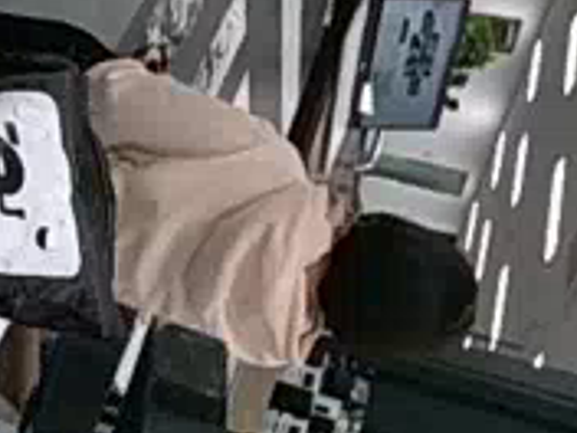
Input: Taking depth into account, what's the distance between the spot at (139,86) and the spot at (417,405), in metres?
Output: 1.229 m
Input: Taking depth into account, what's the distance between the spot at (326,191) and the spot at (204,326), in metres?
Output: 0.270 m
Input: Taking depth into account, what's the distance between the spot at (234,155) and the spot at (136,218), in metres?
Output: 0.177 m
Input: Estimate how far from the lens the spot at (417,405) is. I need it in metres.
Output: 1.962 m
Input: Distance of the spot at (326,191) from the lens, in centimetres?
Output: 109.3 cm
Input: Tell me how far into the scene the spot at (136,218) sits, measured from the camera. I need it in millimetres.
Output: 1055 mm
